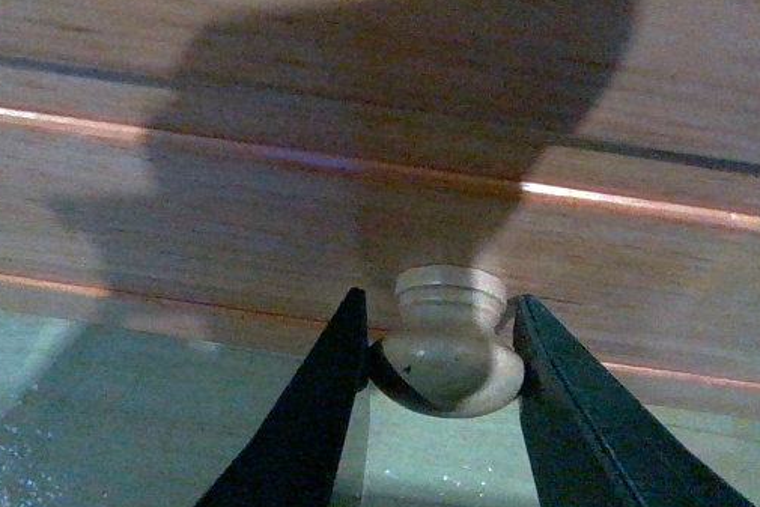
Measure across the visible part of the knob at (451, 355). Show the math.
Physical size ~ 2.3 cm
Edges: (433, 264), (465, 418)
Size in the image = sqrt((465 - 433)**2 + (418 - 264)**2) = 157 px
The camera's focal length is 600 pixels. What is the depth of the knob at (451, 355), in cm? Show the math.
Distance from the camera = focal length * physical size / size in the image = 600 * 2.3 / 157 = 8.8 cm
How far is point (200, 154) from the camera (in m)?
0.074
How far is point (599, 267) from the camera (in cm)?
8.8
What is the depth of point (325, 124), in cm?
6.7
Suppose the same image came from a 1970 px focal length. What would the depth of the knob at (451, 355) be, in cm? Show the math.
Distance from the camera = focal length * physical size / size in the image = 1970 * 2.3 / 157 = 28.9 cm
